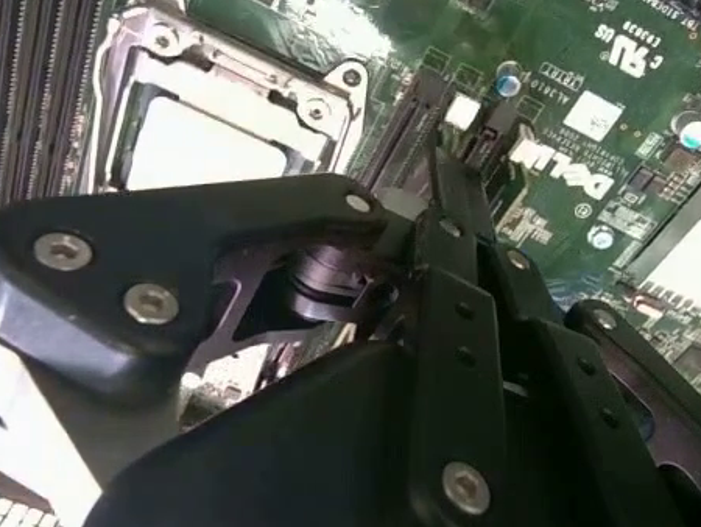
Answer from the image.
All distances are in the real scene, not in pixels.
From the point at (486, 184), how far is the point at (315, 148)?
5.2cm
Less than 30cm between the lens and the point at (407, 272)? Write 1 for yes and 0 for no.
1
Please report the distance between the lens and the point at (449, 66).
16.7cm
